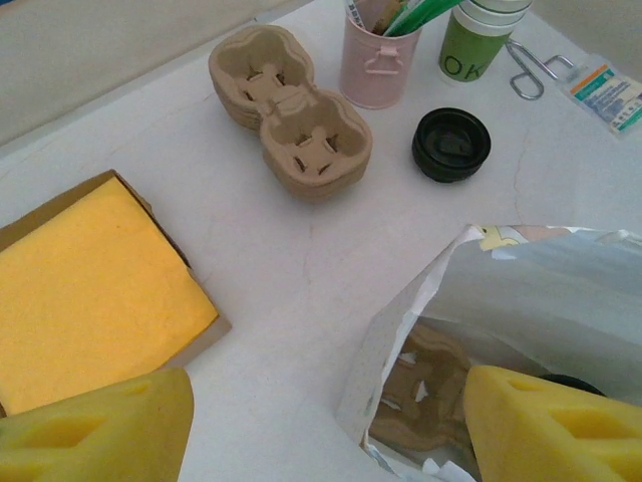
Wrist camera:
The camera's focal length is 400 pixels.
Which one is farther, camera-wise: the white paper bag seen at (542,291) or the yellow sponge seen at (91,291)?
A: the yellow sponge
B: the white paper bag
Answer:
A
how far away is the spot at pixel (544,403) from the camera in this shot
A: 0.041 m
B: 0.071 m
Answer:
B
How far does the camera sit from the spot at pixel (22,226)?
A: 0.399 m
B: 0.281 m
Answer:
A
